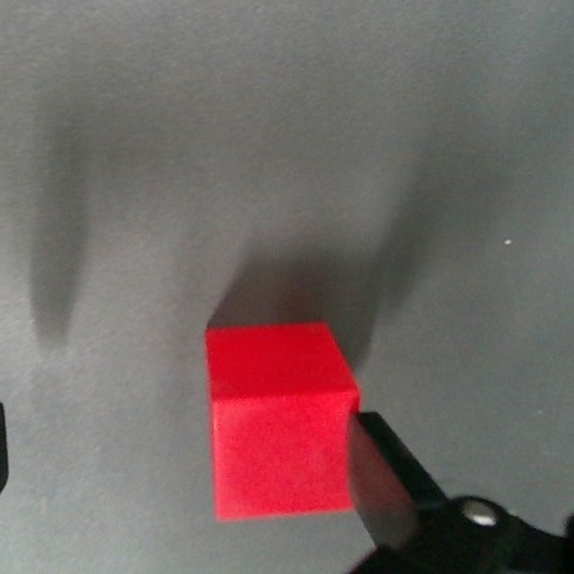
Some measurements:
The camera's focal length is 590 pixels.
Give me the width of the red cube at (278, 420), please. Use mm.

~33 mm

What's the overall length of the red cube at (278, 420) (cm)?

~4.7 cm

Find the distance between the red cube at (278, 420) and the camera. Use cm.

~13.7 cm

